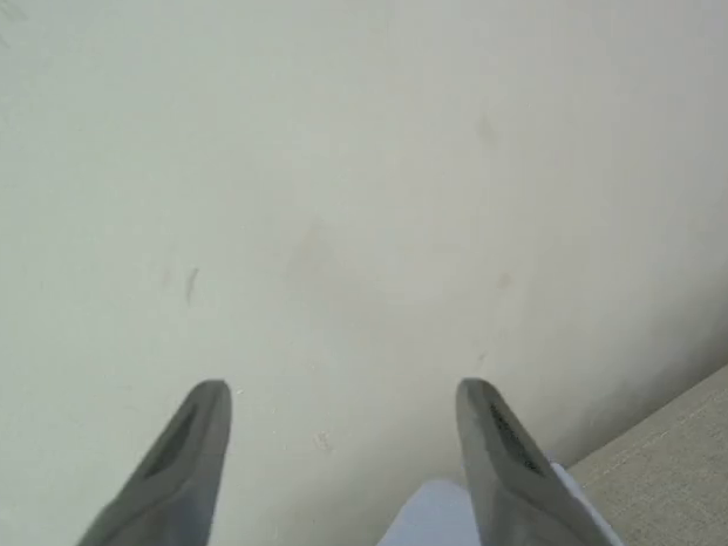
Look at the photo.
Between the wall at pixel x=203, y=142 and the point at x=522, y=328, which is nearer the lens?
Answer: wall at pixel x=203, y=142
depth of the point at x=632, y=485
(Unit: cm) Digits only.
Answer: 27.8
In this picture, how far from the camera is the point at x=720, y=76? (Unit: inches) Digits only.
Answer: 11.3
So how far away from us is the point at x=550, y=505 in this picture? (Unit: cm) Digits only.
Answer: 7.3
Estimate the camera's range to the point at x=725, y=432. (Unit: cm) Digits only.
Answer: 28.8
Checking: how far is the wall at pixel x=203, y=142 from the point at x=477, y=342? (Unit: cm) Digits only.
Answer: 18.2
